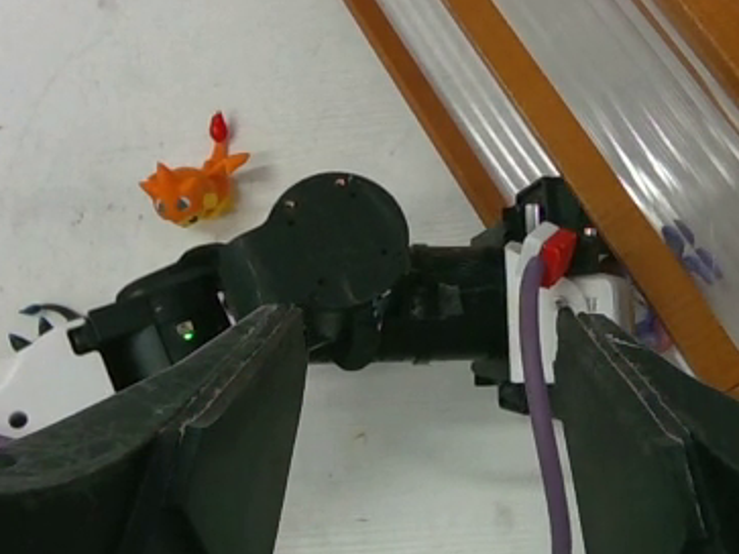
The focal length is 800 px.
In the camera image, which side of the orange toy is the gripper on: left or right? -> Right.
Determine whether a 500 mm forward translation of the gripper leaves the fingertips short of the point level with the orange toy. -> No.
